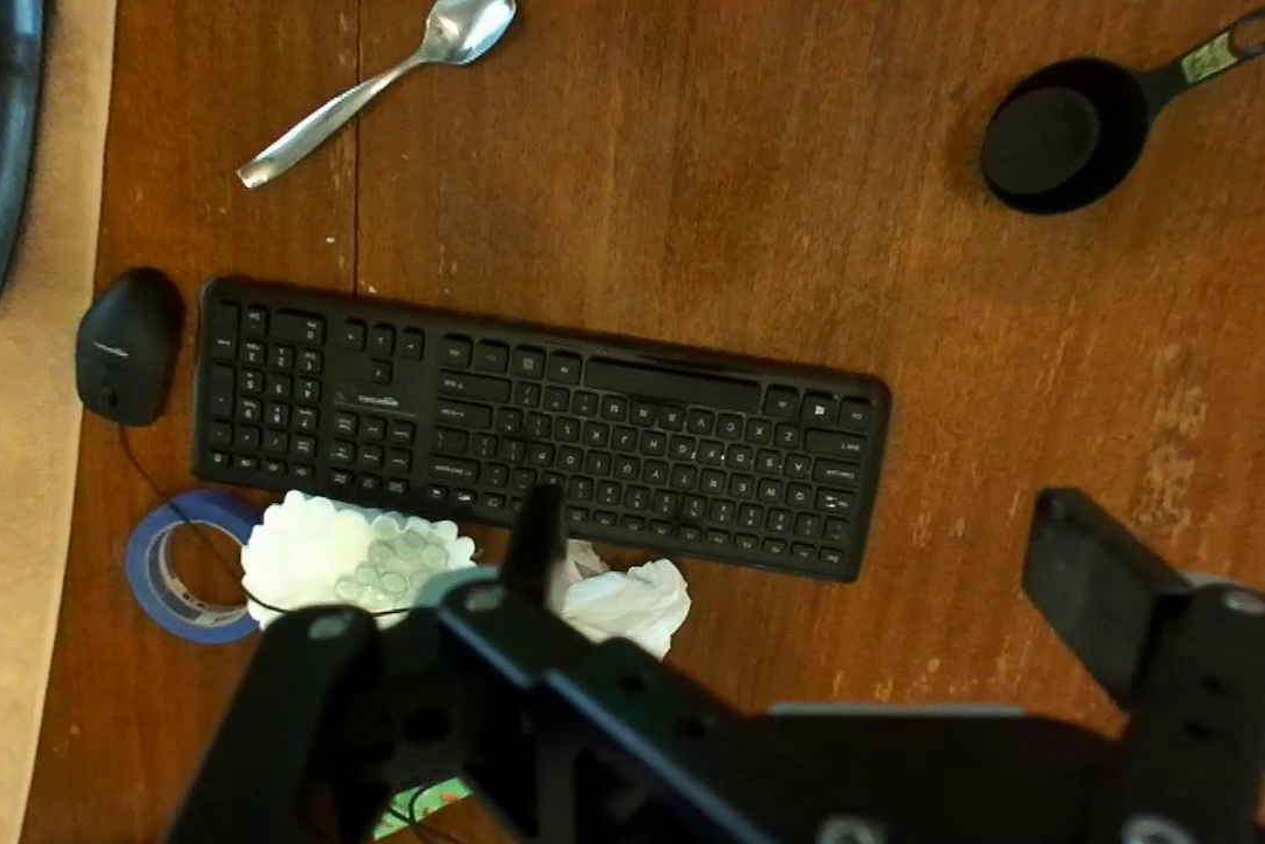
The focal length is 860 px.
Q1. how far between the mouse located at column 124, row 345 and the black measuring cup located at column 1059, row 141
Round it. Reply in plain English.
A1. About 59 cm.

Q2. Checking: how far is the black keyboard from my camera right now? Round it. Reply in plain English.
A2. Roughly 56 cm from the viewpoint.

